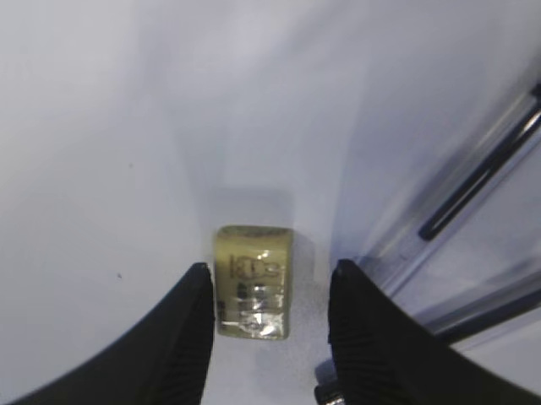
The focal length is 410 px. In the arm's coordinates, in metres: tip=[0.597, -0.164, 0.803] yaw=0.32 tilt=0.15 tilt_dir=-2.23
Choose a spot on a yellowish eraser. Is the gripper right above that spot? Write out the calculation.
Yellowish eraser: pixel (252, 281)
Going straight down, the gripper lands at: (268, 273)
Offset right in the image ≈ -0.004 m
Offset up in the image ≈ 0.000 m
Image right, in the arm's axes = (cos(yaw), sin(yaw)) = (cos(0.32), sin(0.32)) = (0.949, 0.315)
Image up, in the arm's axes = (-sin(yaw), cos(yaw)) = (-0.315, 0.949)
Move = offset right * image right + offset up * image up = -0.004 * (0.949, 0.315) + 0.000 * (-0.315, 0.949) = (-0.004, -0.001) m
Goal = tip + move = (0.597, -0.164) + (-0.004, -0.001) = (0.593, -0.165) m
Length of the move = sqrt((-0.004)^2 + (-0.001)^2) = 0.004 m
Lined up (within 0.02 m)? 0.004 < 0.02, so yes
